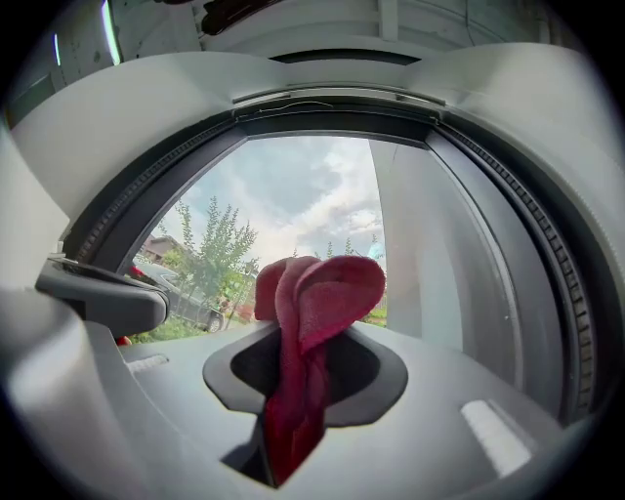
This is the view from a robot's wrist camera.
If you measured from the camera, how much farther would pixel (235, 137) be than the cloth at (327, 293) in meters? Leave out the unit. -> 0.3
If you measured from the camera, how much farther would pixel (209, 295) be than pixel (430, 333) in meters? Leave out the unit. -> 2.3
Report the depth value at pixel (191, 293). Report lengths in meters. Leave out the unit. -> 2.4
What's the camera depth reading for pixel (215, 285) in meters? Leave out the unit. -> 2.7
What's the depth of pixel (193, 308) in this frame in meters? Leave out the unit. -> 2.5
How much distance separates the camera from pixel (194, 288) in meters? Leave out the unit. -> 2.5
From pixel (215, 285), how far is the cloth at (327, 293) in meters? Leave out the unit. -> 3.3
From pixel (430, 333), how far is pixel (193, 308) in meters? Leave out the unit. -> 3.7
